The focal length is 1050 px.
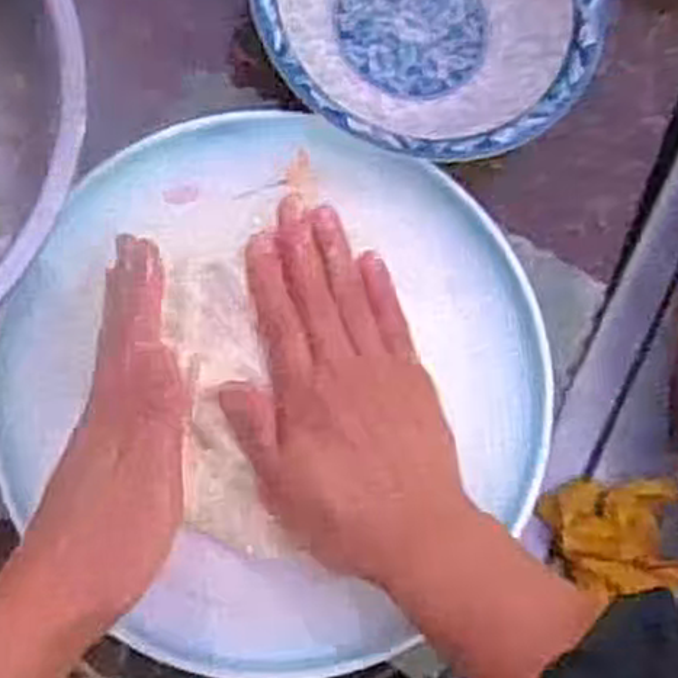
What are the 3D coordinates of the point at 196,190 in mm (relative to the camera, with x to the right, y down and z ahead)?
(-67, -70, 488)

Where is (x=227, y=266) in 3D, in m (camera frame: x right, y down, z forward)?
(-0.053, -0.034, 0.491)

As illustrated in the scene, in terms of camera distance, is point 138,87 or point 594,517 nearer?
point 138,87

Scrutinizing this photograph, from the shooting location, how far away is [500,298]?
0.511 m

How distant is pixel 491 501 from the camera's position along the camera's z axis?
50.2 centimetres

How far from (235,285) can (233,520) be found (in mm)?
108

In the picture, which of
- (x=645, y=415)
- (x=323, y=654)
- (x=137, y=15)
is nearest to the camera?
(x=323, y=654)

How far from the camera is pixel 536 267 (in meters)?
0.543

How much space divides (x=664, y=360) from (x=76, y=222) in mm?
328

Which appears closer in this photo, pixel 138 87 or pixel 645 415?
pixel 138 87

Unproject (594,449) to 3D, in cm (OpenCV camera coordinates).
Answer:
(13.9, 6.0, 58.3)

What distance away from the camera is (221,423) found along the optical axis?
1.555ft

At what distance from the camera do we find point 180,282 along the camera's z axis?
1.600 feet

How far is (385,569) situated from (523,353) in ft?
0.429

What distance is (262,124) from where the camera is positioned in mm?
487

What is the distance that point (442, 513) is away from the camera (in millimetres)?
441

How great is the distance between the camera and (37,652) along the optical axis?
0.353 m

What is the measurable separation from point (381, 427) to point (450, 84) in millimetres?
194

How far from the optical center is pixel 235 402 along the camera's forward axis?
0.474 m

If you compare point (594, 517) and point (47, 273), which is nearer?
point (47, 273)

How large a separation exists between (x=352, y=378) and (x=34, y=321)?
0.479 feet

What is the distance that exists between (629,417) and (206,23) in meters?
0.311

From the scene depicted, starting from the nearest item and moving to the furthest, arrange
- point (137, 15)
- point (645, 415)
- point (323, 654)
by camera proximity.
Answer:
point (323, 654) → point (137, 15) → point (645, 415)
